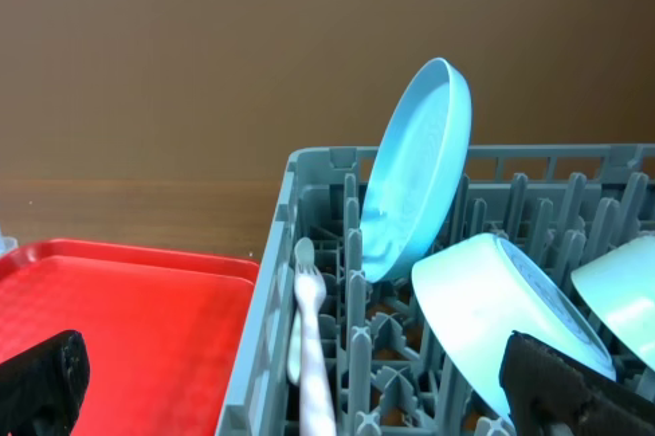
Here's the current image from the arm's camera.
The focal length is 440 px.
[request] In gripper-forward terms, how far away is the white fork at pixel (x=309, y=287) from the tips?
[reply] 203 mm
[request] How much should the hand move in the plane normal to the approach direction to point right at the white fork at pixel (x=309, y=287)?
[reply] 10 mm to the right, 134 mm down
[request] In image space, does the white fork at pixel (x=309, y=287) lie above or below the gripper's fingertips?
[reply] above
